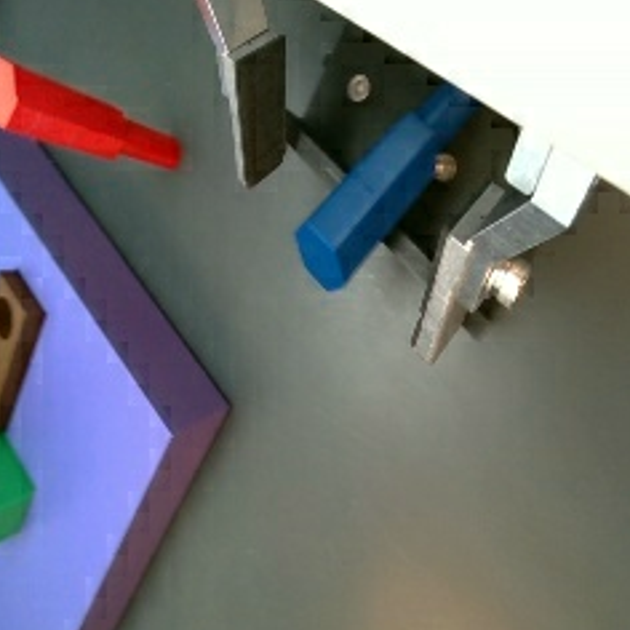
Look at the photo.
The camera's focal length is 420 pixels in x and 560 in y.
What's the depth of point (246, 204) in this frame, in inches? about 9.6 in
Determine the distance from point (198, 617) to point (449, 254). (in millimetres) about 257 mm
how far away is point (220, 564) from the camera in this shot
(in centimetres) about 26.5 cm
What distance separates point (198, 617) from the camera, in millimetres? about 274 mm
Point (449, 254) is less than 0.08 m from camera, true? no
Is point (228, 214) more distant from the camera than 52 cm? no
